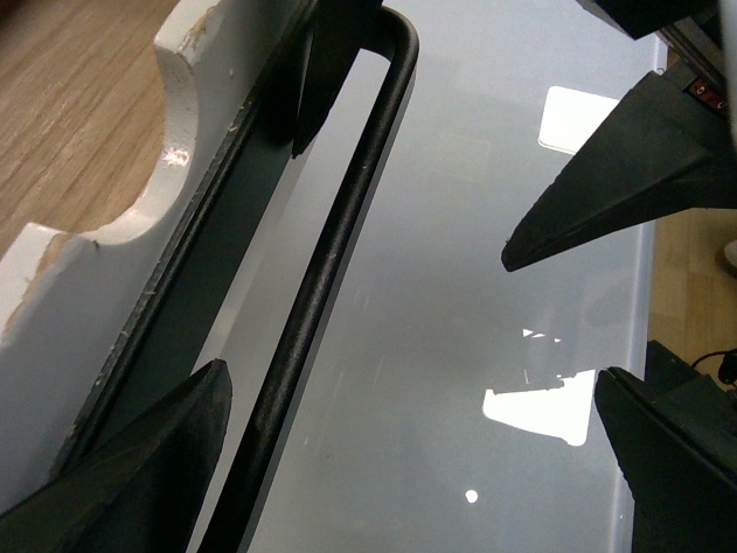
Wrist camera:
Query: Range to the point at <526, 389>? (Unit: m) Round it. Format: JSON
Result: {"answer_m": 0.26}
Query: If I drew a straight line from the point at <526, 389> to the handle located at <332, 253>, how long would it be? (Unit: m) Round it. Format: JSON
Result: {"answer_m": 0.19}
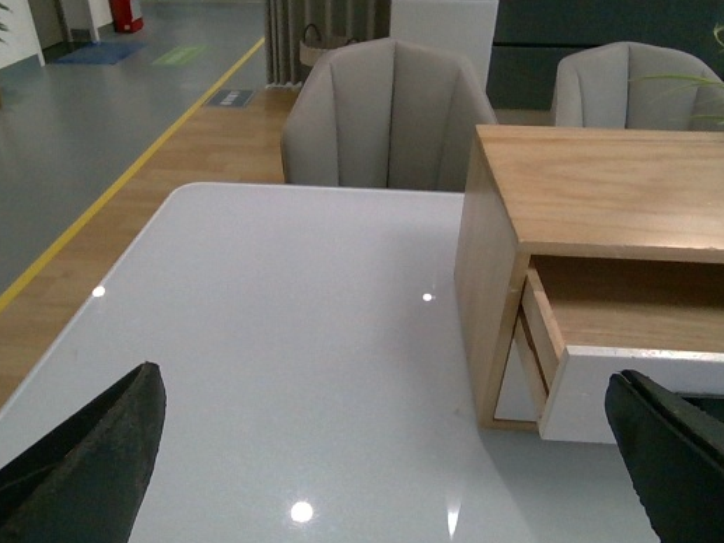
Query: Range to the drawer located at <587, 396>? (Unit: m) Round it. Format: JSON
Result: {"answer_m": 0.36}
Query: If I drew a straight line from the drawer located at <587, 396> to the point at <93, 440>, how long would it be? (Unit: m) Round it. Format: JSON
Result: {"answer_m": 0.34}
